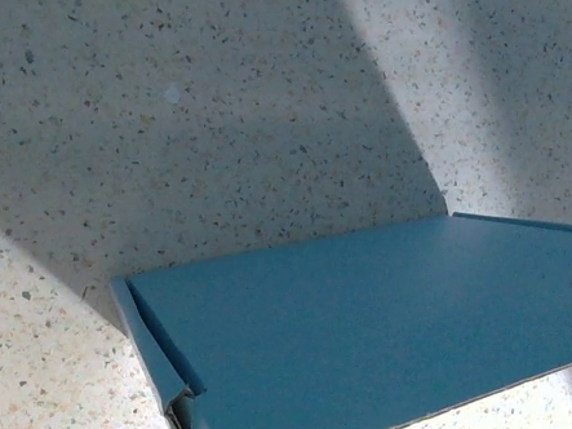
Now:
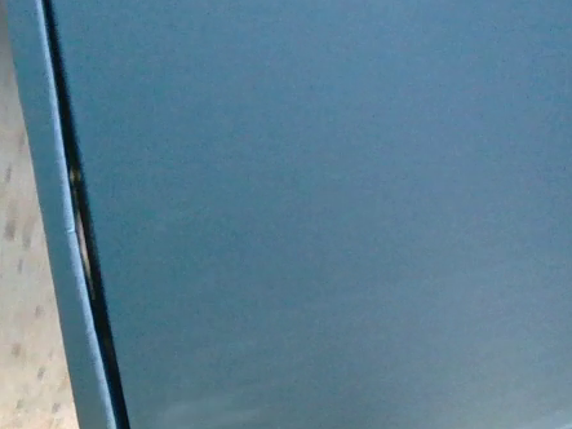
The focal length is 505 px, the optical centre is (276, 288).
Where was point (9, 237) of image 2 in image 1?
[87, 106]
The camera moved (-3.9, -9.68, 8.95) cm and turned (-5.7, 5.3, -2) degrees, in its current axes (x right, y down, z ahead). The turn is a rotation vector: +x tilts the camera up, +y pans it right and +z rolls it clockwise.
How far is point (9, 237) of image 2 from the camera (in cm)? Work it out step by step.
Match in image 1: (87, 106)
Lens distortion: small
Without the rotation = (87, 106) rotated by (5.7, -5.3, 2) degrees = (30, 30)
Shift in y = 30 - 237 = -207 px
Pixels from centre = 30 - 288 = -258 px
Depth = (focal length · move down - pixels from centre · move ahead) / shift = (505 · (-9.68) - (-258) · 8.95) / (-207) = (-4888.4 - (-2309.1)) / (-207) = -2579.3 / (-207) = 12.5 cm
